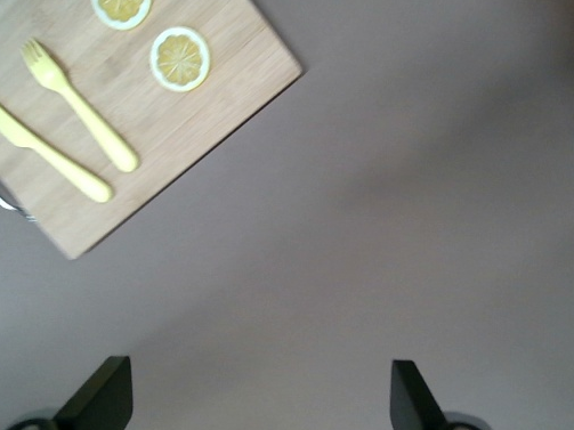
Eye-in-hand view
the wooden board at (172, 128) side-to-side offset from the jaws ... left 108 mm
the wooden board axial distance ahead of gripper ... 295 mm
